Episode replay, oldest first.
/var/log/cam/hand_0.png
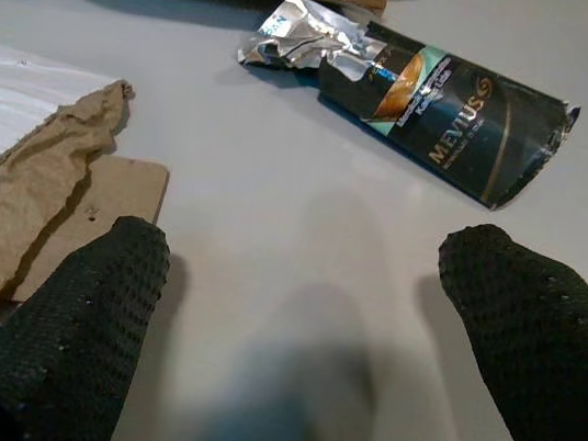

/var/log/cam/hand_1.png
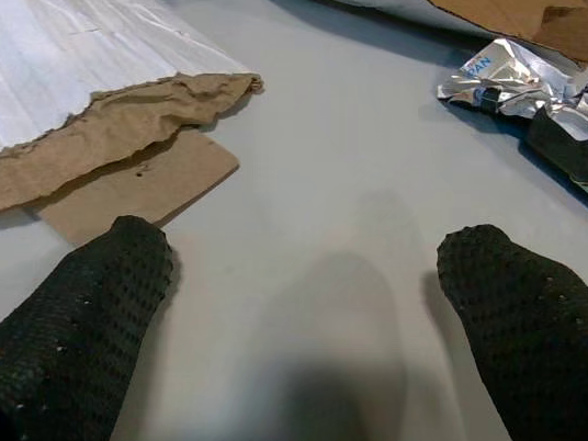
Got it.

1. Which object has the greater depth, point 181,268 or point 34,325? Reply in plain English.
The farther one is point 181,268.
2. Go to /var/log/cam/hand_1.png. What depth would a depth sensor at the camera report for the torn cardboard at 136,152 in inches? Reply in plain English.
4.8in from the camera.
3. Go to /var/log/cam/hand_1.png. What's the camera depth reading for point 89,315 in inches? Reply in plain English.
Somewhere near 2.5in.
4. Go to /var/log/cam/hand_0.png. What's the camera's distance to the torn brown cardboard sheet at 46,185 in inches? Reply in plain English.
That's 4.6in.
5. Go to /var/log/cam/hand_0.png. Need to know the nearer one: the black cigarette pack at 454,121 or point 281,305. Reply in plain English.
The nearer one is point 281,305.
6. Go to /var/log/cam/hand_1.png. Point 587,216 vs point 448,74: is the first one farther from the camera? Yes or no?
no
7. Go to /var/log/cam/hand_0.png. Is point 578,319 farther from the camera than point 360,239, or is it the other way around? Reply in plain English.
Point 360,239 is the more distant one.
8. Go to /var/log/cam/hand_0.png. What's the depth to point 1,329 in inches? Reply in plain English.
2.4in or so.
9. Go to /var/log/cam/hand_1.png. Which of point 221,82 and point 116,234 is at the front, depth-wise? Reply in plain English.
Point 116,234 sits closer.
